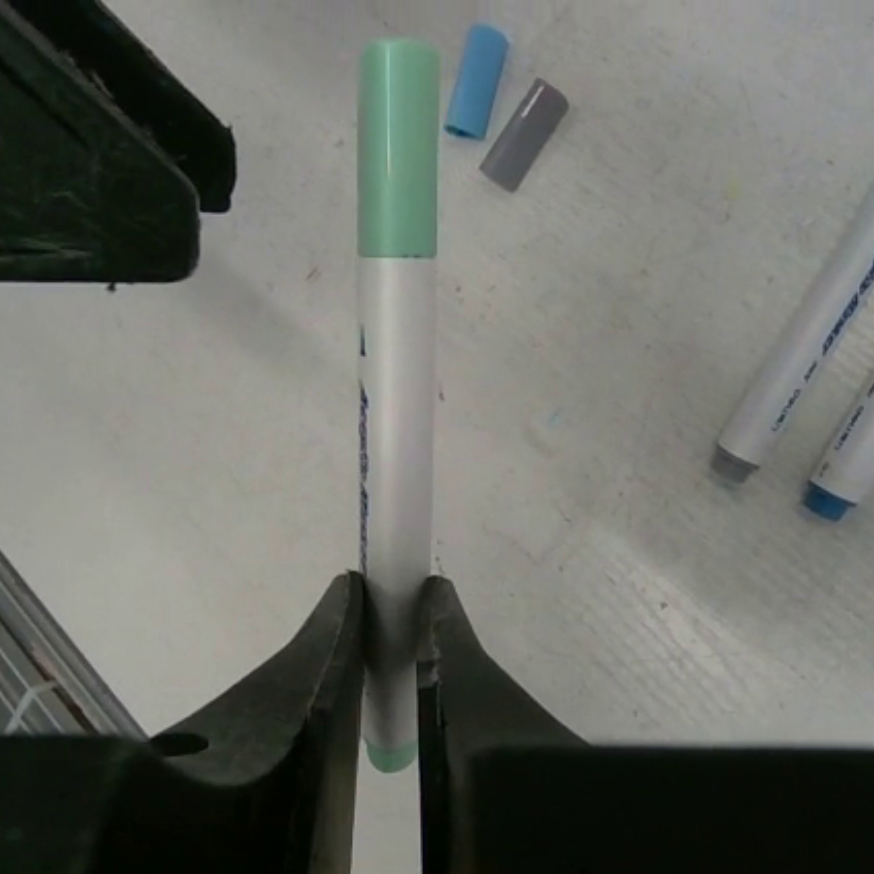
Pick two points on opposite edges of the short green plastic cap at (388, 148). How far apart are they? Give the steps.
Physical size ~ 1.1 cm
Opposite edges: (359, 148), (435, 148)
Size in pixels = 435 - 359 = 76 px
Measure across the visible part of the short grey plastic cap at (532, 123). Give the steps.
Physical size ~ 3.1 cm
Opposite edges: (495, 182), (555, 89)
Size in pixels = sqrt((555 - 495)**2 + (182 - 89)**2) = 111 px
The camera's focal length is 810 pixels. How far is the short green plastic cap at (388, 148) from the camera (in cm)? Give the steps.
Distance = focal length * physical size / size in pixels = 810 * 1.1 / 76 = 11.7 cm
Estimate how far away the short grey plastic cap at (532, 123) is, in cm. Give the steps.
Distance = focal length * physical size / size in pixels = 810 * 3.1 / 111 = 22.6 cm
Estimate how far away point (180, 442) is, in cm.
32.3
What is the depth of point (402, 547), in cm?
13.4
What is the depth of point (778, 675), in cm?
22.5
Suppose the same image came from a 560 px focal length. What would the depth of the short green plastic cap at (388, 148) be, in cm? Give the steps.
Distance = focal length * physical size / size in pixels = 560 * 1.1 / 76 = 8.1 cm
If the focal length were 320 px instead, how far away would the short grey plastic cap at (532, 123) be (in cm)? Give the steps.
Distance = focal length * physical size / size in pixels = 320 * 3.1 / 111 = 8.9 cm
